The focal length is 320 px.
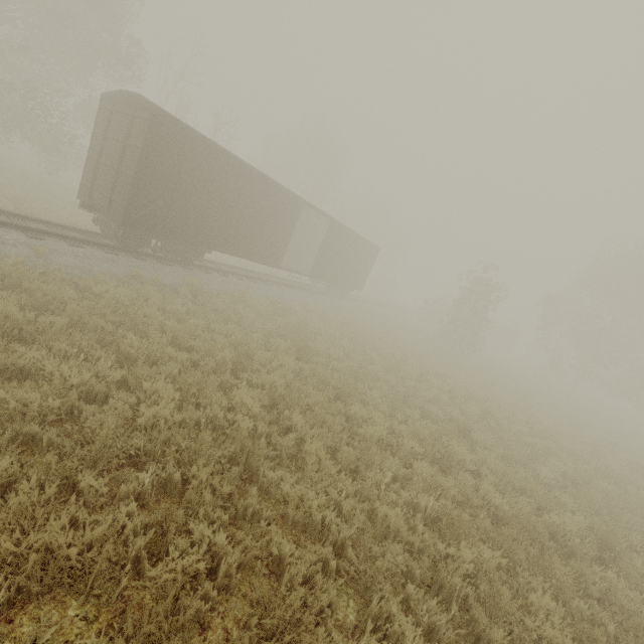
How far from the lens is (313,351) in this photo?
33.0ft

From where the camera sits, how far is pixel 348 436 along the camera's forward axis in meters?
6.95

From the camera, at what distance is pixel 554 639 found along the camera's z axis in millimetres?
3615

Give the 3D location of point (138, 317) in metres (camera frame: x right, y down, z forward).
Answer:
(-4.15, -0.10, 7.28)

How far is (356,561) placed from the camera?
3645 millimetres

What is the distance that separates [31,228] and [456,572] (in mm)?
12915

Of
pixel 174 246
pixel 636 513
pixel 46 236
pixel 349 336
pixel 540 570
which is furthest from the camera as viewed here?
pixel 349 336

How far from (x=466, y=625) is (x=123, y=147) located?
44.5 ft

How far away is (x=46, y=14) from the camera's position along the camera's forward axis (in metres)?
17.5

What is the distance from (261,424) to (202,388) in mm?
1236

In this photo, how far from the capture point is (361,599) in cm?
379

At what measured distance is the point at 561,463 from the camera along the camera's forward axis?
9.88 meters

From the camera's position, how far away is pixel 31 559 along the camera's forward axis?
7.95ft

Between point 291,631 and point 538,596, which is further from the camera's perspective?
point 538,596

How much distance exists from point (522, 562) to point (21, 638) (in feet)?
20.7

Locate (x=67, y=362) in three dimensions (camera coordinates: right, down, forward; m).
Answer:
(-3.98, 0.64, 5.05)

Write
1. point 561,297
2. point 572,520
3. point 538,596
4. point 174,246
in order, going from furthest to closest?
point 561,297 → point 174,246 → point 572,520 → point 538,596

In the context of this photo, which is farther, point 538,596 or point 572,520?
point 572,520

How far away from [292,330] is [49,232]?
803 centimetres

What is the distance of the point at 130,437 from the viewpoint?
4.31m

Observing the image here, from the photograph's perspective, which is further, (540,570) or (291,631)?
(540,570)

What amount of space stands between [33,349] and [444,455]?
829 cm
